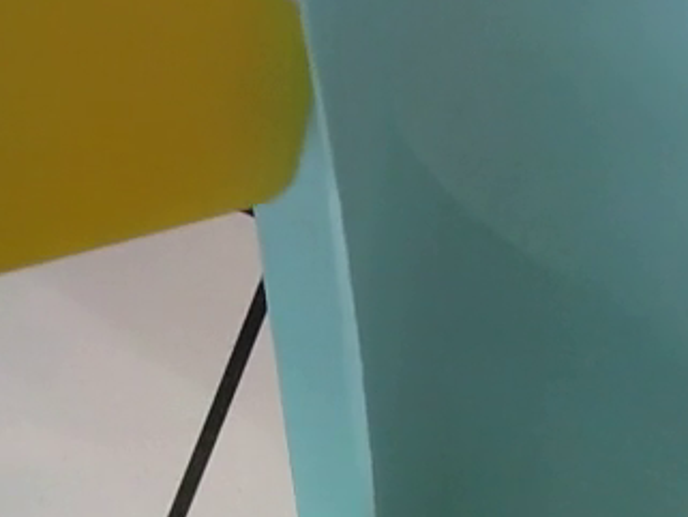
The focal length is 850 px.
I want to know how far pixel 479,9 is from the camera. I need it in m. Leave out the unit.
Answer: 0.121
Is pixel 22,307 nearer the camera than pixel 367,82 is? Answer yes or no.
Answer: No
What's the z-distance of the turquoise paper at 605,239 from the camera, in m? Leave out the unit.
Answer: 0.112
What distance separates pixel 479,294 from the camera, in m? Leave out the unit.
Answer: 0.114
